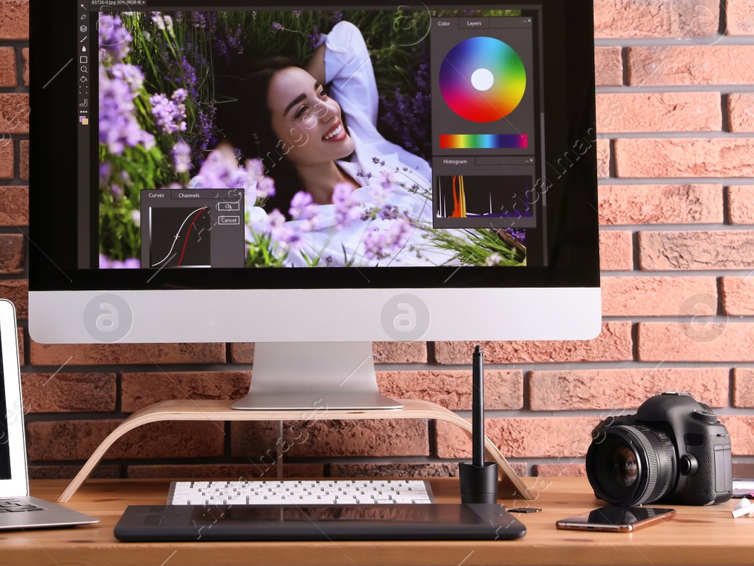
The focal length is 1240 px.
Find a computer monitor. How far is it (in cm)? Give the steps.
Position in the image: (314, 155)
Endpoints: (34, 160), (595, 155)
Size in pixels = sqrt((595 - 34)^2 + (160 - 155)^2) = 561 px
True size ≈ 62.3 cm
Distance = focal length * true size / size in pixels = 1240 * 62.3 / 561 = 137.7 cm
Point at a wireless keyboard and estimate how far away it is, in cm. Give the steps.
Position in the image: (300, 493)
Endpoints: (167, 495), (431, 493)
Size in pixels = sqrt((431 - 167)^2 + (495 - 493)^2) = 264 px
True size ≈ 27.2 cm
Distance = focal length * true size / size in pixels = 1240 * 27.2 / 264 = 127.8 cm
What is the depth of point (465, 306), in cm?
135.4
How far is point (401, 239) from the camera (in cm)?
137.0
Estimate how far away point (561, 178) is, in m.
1.375
